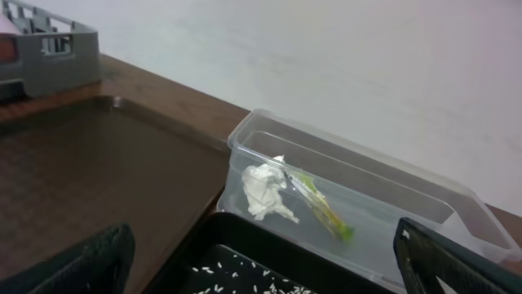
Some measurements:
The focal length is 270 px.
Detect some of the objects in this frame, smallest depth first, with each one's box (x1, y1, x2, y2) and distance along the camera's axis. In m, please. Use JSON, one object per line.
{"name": "black tray", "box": [144, 212, 392, 294], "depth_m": 0.287}
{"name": "crumpled white tissue", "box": [241, 164, 299, 223], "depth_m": 0.306}
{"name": "brown tray", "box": [0, 97, 228, 293], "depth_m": 0.317}
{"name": "clear plastic container", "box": [218, 110, 521, 292], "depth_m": 0.390}
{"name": "gray plastic basket", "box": [0, 0, 100, 99], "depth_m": 0.454}

